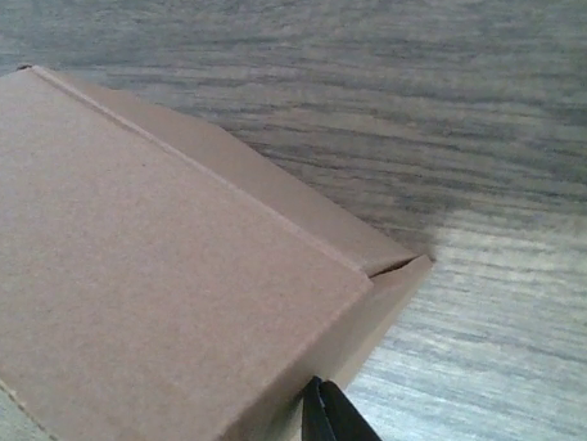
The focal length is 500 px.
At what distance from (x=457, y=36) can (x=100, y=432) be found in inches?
7.17

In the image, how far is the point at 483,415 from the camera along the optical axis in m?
0.185

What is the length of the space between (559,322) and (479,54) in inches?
3.91

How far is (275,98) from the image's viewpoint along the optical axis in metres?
0.215

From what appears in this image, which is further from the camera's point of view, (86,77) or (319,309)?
(86,77)

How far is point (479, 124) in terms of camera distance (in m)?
0.188

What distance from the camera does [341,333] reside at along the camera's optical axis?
95mm

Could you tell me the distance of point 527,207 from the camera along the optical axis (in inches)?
7.18

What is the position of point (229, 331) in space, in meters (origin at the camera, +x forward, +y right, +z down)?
(0.078, -0.010, 0.017)

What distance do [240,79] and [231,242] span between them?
14.4 cm

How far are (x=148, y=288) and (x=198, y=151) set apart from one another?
0.051 meters

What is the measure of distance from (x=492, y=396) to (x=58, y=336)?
16.2cm

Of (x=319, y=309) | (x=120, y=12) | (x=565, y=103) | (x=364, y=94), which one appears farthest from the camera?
(x=120, y=12)

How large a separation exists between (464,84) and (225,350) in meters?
0.153

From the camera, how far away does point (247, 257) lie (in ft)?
0.299

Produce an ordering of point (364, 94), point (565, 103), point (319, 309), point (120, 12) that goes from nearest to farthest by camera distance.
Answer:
point (319, 309), point (565, 103), point (364, 94), point (120, 12)

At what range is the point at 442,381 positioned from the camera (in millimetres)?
190

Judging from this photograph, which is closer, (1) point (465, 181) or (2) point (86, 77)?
(1) point (465, 181)

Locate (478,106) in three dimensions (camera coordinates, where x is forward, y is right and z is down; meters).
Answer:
(0.189, 0.067, -0.042)

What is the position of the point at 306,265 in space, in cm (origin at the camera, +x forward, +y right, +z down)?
(9.4, 0.2, 0.8)

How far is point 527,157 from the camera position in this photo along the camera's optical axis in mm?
183

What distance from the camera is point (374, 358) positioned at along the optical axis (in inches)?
7.81

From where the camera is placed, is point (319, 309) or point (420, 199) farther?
point (420, 199)
